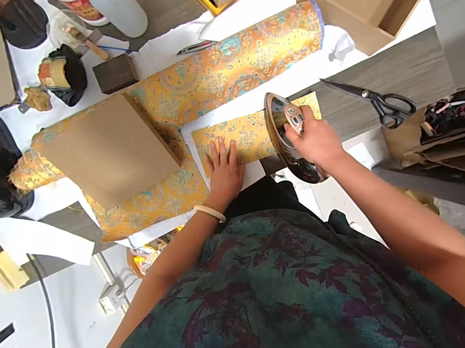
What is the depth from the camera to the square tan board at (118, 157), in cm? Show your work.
Opposite edges: (63, 174), (144, 113)
Physical size across the line of sight ≈ 26.2 cm
Apparent size = sqrt((144 - 63)^2 + (174 - 113)^2) = 101 px
Focal length ≈ 210 px
Distance from the camera = focal length * physical size / apparent size = 210 * 26.2 / 101 = 54.5 cm
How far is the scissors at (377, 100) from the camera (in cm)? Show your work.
Opposite edges: (319, 79), (411, 115)
Physical size across the line of sight ≈ 25.4 cm
Apparent size = sqrt((411 - 319)^2 + (115 - 79)^2) = 99 px
Distance from the camera = focal length * physical size / apparent size = 210 * 25.4 / 99 = 53.9 cm
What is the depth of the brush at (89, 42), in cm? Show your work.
Opposite edges: (68, 27), (108, 59)
Physical size across the line of sight ≈ 13.6 cm
Apparent size = sqrt((108 - 68)^2 + (59 - 27)^2) = 51 px
Distance from the camera = focal length * physical size / apparent size = 210 * 13.6 / 51 = 56.0 cm
